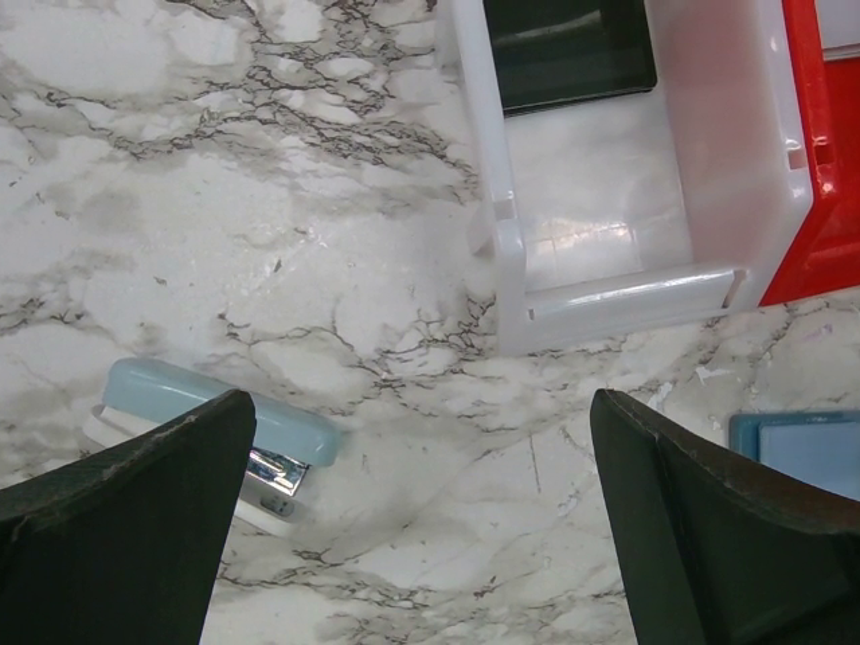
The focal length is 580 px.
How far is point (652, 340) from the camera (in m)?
0.292
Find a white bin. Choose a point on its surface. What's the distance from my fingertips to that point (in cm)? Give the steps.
Where the fingertips would meet: at (424, 403), depth ≈ 14.9 cm
White bin: at (647, 187), depth ≈ 28.7 cm
Ahead = object depth - fingertip depth = 28.7 - 14.9 = 13.8 cm
Right of the fingertips ≈ 10.3 cm
Down from the fingertips ≈ -8.9 cm
Total distance = √(ahead² + right² + down²) = √(13.8² + 10.3² + (-8.9)²) = 19.4 cm
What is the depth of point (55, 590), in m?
0.073
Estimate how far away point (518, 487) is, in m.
0.288
